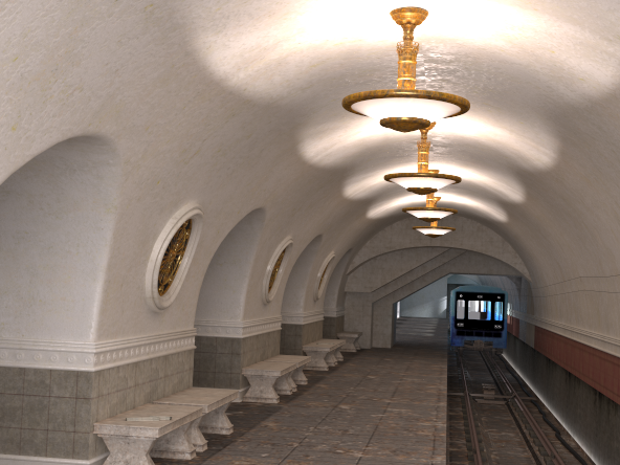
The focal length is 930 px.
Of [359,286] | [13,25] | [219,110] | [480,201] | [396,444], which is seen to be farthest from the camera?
[359,286]

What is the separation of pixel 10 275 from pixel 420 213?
9475mm

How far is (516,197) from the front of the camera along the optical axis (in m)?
16.9

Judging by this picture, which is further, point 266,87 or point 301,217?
point 301,217

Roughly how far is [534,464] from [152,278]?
9.47 m

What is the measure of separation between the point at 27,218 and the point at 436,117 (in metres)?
3.66

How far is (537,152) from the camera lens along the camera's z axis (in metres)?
11.9

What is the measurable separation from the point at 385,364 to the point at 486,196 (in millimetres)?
5281

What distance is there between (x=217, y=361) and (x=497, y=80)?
6.95 meters

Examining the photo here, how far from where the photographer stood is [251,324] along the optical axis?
14797 millimetres

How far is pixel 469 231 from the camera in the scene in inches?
1030

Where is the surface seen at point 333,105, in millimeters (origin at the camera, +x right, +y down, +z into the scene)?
(261, -1409, 10292)

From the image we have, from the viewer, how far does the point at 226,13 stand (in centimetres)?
652

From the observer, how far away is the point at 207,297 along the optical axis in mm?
14293

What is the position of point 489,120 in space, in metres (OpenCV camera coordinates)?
(2.19, -1.36, 11.32)

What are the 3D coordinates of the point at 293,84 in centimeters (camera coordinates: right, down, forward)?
(-16, -142, 891)

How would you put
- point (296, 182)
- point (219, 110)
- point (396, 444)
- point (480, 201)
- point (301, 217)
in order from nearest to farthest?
point (219, 110), point (396, 444), point (296, 182), point (301, 217), point (480, 201)

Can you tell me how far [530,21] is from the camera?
7.02 m

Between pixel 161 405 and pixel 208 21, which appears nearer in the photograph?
pixel 208 21

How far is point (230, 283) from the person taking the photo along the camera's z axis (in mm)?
14216

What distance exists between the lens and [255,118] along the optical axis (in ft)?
30.6

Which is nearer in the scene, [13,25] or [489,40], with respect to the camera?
[13,25]

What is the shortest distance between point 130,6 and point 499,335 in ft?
105
